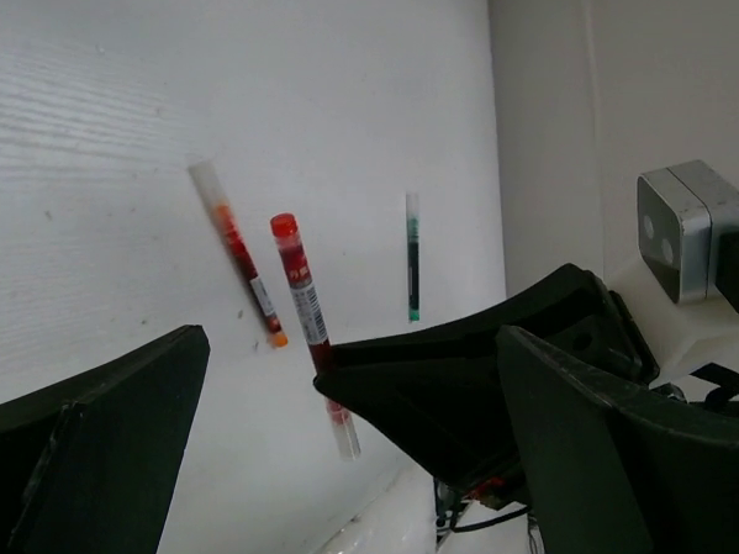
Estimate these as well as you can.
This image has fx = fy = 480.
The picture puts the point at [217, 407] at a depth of 12.2 inches.
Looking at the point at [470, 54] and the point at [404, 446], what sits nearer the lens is the point at [404, 446].
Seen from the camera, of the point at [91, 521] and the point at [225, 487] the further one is the point at [225, 487].
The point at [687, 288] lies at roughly 6.6 inches from the camera.
